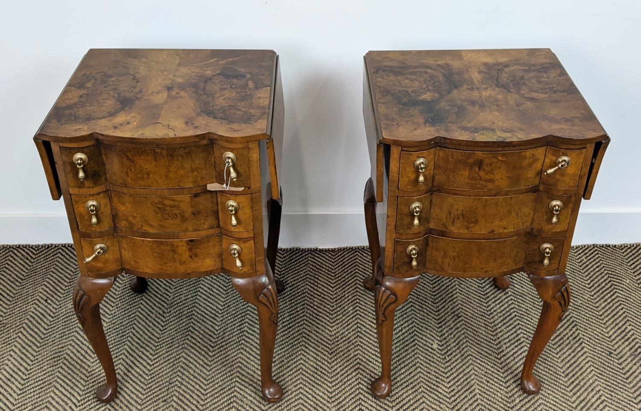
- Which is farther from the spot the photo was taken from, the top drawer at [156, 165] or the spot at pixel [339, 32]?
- Probably the spot at pixel [339, 32].
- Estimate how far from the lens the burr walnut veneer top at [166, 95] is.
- Around 2.10 meters.
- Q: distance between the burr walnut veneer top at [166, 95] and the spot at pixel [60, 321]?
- Just about 0.78 meters.
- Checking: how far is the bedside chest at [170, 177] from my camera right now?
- Approximately 2.00 meters.
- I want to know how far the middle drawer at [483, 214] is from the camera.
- Estimated at 2.06 meters.
